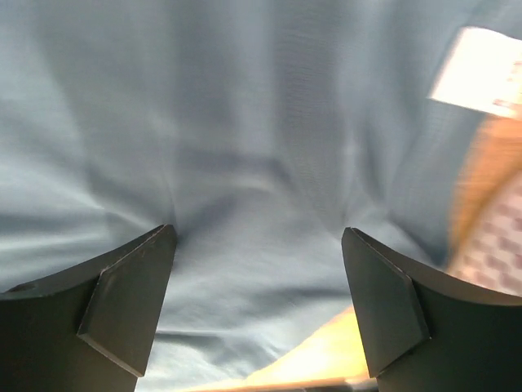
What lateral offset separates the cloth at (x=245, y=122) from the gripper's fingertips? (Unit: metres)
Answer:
0.004 m left
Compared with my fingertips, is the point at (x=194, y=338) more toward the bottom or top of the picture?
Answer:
Bottom
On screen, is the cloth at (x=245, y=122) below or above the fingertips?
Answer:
Above
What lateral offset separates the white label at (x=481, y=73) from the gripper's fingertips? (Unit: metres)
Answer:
0.092 m right
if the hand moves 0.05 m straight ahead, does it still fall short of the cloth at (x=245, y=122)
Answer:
Nope
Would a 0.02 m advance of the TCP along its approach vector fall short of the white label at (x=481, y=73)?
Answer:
Yep
